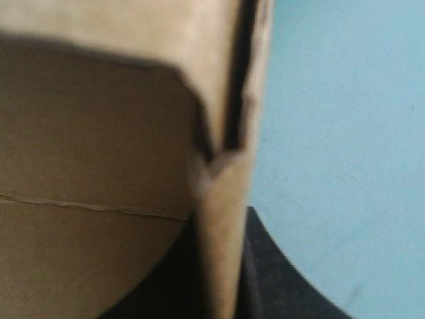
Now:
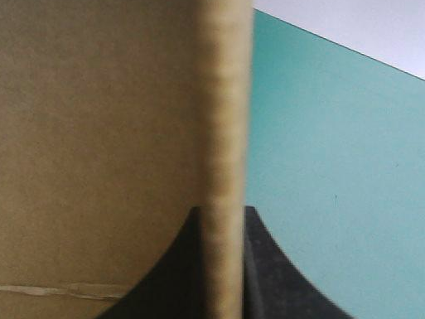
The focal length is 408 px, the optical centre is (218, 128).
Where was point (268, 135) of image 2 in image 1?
[319, 8]
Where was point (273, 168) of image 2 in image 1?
[321, 59]
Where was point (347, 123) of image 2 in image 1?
out of view
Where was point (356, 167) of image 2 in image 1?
out of view
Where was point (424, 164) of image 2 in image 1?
out of view
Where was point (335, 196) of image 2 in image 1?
[408, 115]
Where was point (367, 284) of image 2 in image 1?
out of view
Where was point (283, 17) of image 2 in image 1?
out of view
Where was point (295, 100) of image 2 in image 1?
out of view
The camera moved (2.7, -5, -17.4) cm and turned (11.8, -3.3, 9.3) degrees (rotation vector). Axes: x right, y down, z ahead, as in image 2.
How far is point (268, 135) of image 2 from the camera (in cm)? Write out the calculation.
In image 1: (319, 8)
Lens distortion: small
Corrected for the turn = (319, 8) rotated by (-11.8, 3.3, -9.3) degrees = (326, 78)
Shift in x = 326 - 268 = 58 px
Pixels from centre = 326 - 218 = 108 px
Depth = (focal length · move right - pixels from centre · move ahead) / shift = (408 · 2.7 - 108 · (-17.4)) / 58 = (1101.6 - (-1879.2)) / 58 = 2980.8 / 58 = 51.4 cm
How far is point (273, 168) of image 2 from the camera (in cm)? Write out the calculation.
In image 1: (321, 59)
Lens distortion: small
Corrected for the turn = (321, 59) rotated by (-11.8, 3.3, -9.3) degrees = (339, 125)
Shift in x = 339 - 273 = 66 px
Pixels from centre = 339 - 218 = 121 px
Depth = (focal length · move right - pixels from centre · move ahead) / shift = (408 · 2.7 - 121 · (-17.4)) / 66 = (1101.6 - (-2105.4)) / 66 = 3207 / 66 = 48.6 cm
